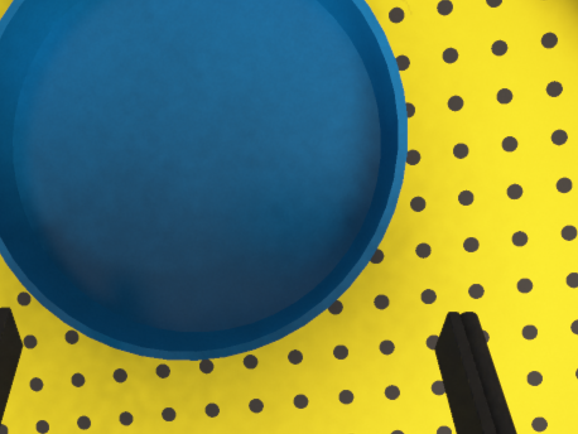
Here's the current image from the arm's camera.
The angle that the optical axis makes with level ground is 88°.
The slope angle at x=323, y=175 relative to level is 0°.
